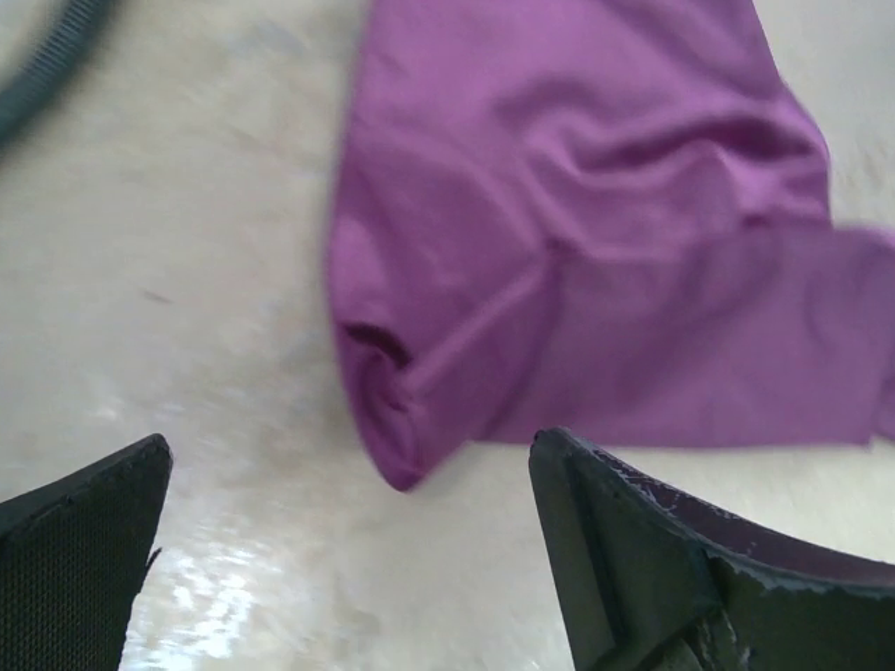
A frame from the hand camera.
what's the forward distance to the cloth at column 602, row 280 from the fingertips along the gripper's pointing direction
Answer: The cloth at column 602, row 280: 15.3 cm.
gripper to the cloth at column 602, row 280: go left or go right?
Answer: Looks like right.
